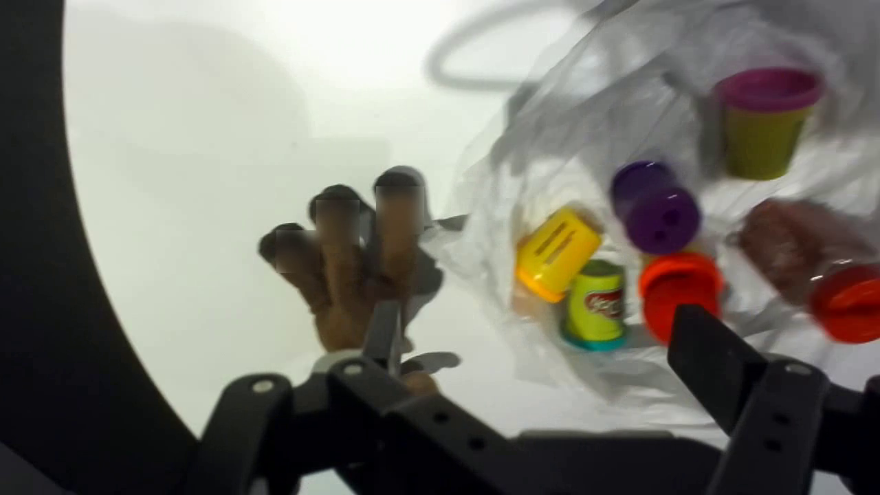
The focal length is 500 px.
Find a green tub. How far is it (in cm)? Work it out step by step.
Location: (595, 306)
Opposite edges: (566, 305), (625, 305)
Span in the image = 625 - 566 = 59 px
True span ~ 4.2 cm
Distance from the camera = focal length * true span / span in the image = 500 * 4.2 / 59 = 35.6 cm
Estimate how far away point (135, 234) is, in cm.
41.3
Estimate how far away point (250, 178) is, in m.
0.381
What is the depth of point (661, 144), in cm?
34.1
